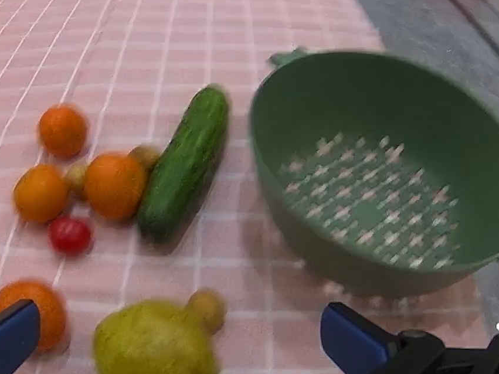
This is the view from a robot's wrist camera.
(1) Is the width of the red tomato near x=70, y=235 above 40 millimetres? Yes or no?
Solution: No.
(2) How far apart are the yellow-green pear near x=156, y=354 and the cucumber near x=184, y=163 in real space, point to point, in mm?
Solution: I get 144 millimetres.
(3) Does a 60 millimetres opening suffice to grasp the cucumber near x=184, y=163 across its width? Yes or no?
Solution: Yes.
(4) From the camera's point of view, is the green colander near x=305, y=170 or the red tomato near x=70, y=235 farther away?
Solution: The green colander is further.
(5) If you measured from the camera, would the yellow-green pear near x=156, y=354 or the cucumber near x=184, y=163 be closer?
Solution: The yellow-green pear is closest.
